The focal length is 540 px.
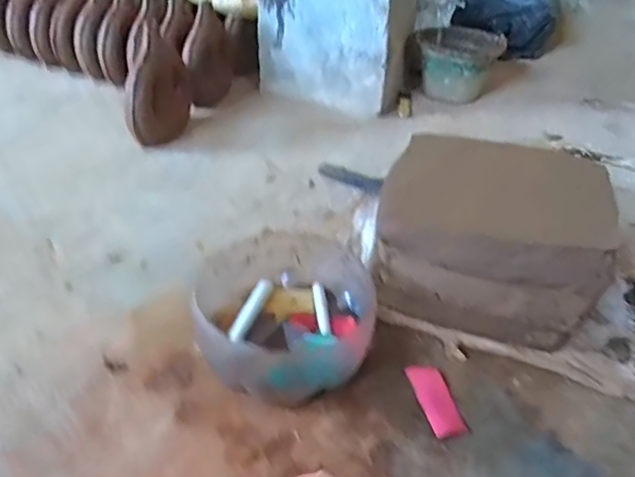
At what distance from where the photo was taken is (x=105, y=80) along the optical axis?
145.7cm

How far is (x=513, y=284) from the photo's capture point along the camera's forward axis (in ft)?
2.317

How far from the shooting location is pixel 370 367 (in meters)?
0.759

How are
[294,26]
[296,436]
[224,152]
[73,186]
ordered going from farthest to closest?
1. [294,26]
2. [224,152]
3. [73,186]
4. [296,436]

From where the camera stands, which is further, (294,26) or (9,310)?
(294,26)

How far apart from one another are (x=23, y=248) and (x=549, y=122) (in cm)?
125.9

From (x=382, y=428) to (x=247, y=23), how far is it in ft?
3.878

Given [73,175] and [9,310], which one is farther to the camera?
[73,175]

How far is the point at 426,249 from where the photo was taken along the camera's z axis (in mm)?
735

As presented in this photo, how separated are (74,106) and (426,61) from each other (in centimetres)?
91.5

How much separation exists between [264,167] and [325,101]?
369 millimetres

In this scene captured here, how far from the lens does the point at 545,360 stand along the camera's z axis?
768 millimetres

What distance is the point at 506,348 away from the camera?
0.777 m

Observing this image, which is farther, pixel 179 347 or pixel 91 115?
pixel 91 115

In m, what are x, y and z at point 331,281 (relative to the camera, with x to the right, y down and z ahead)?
(0.022, 0.065, 0.820)

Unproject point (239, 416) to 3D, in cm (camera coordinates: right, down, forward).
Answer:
(-10.0, 22.8, 69.0)

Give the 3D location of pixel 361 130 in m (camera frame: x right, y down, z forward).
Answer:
(0.108, -0.263, 1.323)

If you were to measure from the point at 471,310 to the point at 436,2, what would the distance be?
1137 mm

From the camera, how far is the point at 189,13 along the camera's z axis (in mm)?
1382

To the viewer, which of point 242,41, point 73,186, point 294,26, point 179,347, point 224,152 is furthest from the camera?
point 242,41

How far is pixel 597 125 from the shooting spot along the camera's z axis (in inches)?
55.63

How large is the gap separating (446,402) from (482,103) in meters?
1.010

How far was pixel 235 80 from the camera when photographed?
1457 mm
